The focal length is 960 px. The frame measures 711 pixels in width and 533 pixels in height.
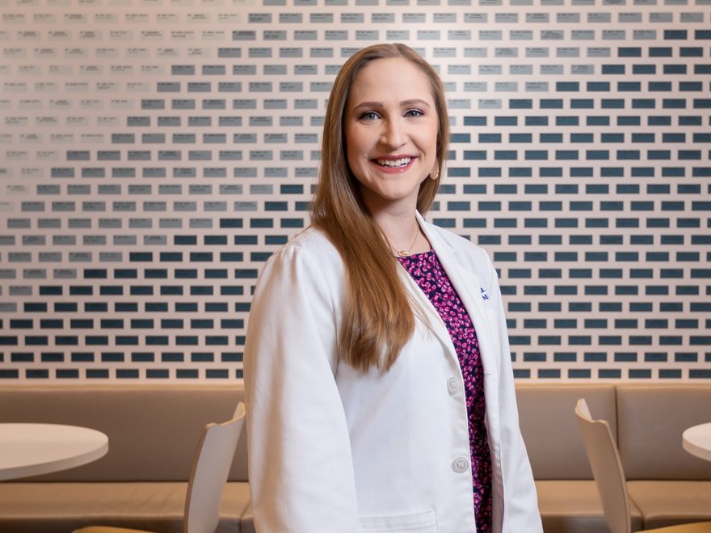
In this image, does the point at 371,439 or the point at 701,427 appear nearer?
the point at 371,439

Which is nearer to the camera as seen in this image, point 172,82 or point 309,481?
point 309,481

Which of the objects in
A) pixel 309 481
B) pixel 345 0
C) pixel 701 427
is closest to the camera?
pixel 309 481

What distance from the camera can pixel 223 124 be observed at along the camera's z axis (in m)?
3.96

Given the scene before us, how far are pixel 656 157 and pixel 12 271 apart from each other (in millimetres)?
2728

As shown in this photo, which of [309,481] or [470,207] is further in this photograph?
[470,207]

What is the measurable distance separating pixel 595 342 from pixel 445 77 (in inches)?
50.0

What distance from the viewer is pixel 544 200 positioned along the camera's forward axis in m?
4.00

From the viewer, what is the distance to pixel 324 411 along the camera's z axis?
1.20 meters

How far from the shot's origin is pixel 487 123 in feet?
13.0

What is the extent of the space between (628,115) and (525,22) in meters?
0.57

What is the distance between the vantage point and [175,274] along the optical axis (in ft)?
13.2

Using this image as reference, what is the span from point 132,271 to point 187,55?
3.06ft

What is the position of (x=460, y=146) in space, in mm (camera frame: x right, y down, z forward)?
(434, -495, 3969)

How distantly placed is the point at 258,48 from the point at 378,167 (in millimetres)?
2771

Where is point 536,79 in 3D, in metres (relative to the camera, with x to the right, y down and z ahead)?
(0.74, -0.77, 3.96)

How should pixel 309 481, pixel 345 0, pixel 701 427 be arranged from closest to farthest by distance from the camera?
pixel 309 481 → pixel 701 427 → pixel 345 0

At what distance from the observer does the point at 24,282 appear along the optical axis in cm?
400

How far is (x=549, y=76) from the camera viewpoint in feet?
13.0

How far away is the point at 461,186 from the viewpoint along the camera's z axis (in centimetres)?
398

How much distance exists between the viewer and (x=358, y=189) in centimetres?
137

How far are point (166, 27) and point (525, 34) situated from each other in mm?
1479

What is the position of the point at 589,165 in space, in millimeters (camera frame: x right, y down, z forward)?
(962, -415, 3985)
